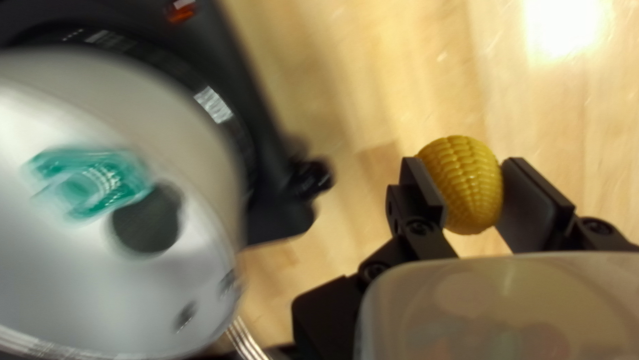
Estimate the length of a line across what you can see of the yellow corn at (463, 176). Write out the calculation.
True size ≈ 4.4 cm
Endpoints: (446, 136), (486, 229)
Size in pixels = √((486 − 446)² + (229 − 136)²) = 101 px
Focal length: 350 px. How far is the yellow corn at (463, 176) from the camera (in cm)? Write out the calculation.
Depth = focal length × true size / size in pixels = 350 × 4.4 / 101 = 15.2 cm
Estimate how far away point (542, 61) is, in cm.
25.1
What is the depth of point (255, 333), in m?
0.472
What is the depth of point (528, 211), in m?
0.129
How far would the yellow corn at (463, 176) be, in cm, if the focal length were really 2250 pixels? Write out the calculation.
Depth = focal length × true size / size in pixels = 2250 × 4.4 / 101 = 98.0 cm
